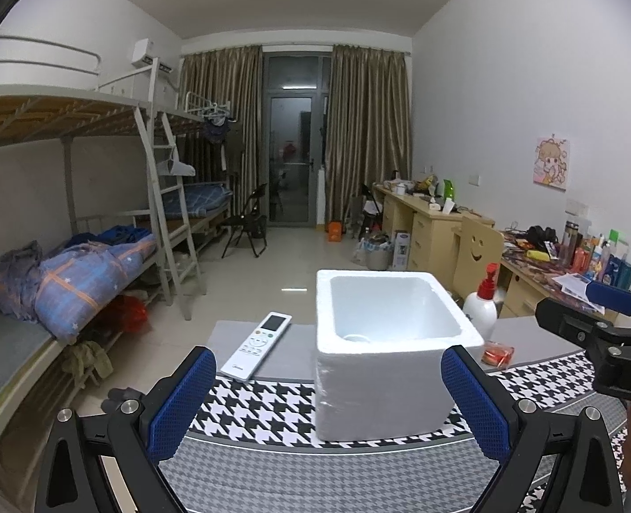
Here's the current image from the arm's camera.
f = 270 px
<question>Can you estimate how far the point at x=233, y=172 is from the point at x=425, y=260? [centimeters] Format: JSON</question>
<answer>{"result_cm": 264.0}</answer>
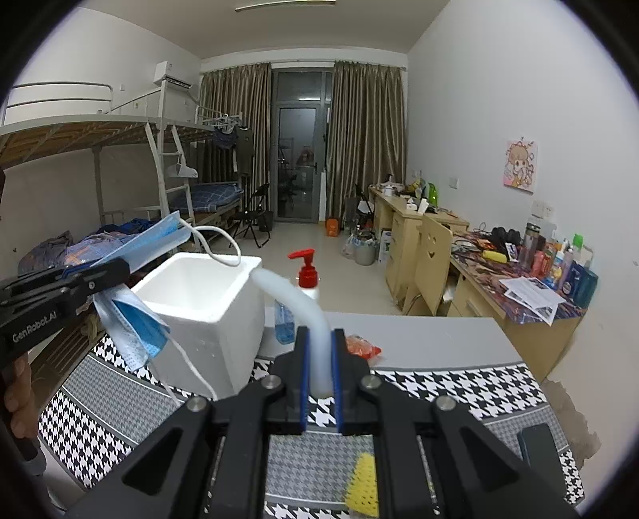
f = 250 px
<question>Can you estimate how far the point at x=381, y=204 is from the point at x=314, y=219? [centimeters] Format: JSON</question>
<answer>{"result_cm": 161.3}</answer>
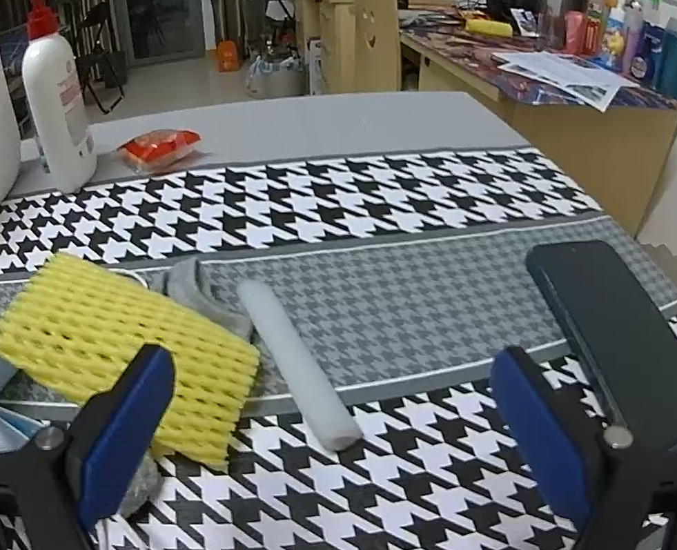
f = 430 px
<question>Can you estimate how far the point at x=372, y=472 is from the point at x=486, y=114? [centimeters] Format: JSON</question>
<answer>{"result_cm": 44.3}</answer>
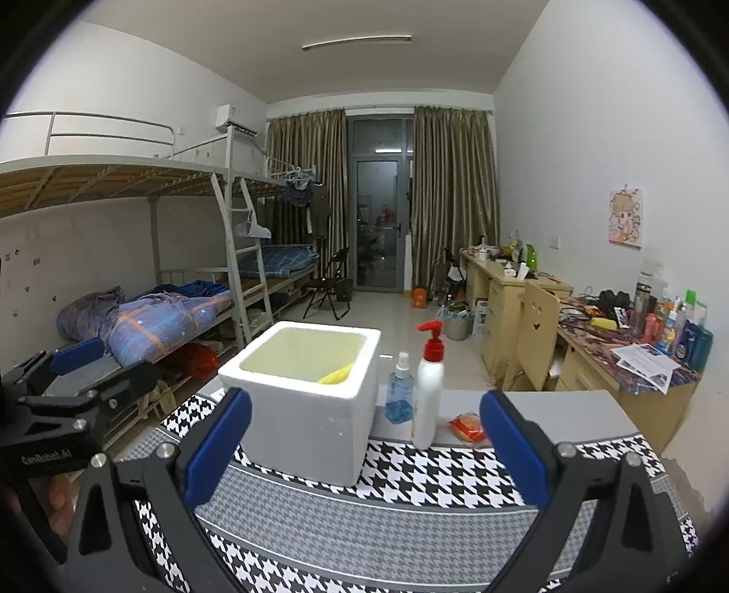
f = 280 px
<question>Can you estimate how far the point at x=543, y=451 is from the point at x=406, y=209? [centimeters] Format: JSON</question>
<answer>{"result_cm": 398.1}</answer>
